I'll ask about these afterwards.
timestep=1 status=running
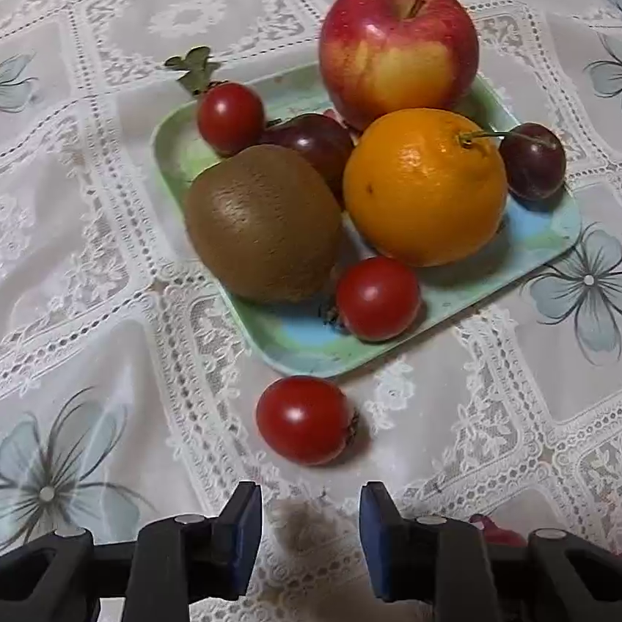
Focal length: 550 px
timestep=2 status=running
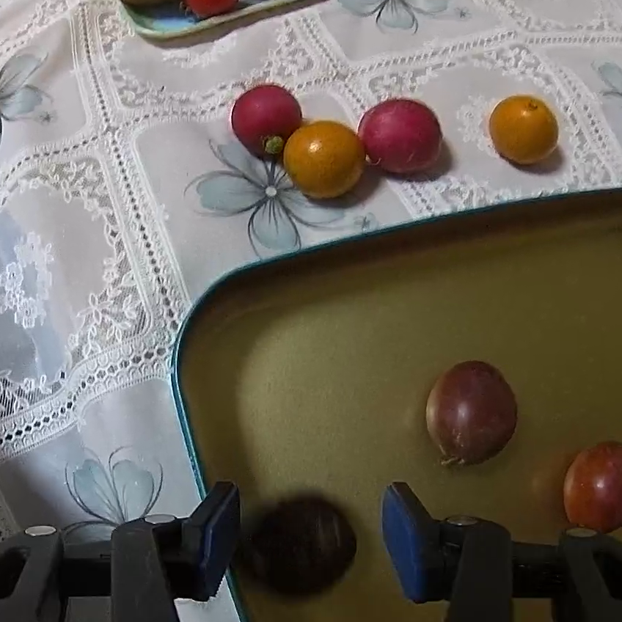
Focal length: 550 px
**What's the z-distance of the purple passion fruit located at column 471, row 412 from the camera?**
20.6 centimeters

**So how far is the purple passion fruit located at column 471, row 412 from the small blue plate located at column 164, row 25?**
29.1 centimeters

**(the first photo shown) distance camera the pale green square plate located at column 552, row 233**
25.6 centimeters

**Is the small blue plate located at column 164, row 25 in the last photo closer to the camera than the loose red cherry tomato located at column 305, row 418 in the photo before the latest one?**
Nope

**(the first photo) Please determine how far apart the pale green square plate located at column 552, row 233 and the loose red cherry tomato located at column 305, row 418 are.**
16.5 centimeters

